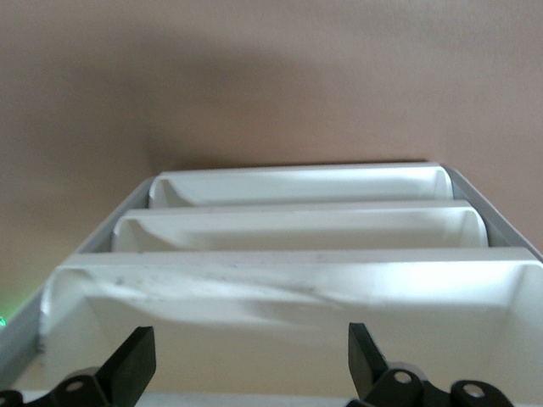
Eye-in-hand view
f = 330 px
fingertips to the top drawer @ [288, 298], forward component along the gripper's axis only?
1.4cm
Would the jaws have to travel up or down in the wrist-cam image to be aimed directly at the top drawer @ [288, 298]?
up
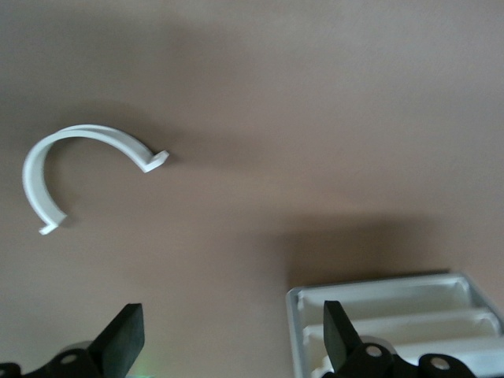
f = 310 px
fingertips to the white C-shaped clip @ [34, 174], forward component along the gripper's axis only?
20.7cm
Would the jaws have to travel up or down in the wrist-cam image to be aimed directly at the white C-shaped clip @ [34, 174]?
up
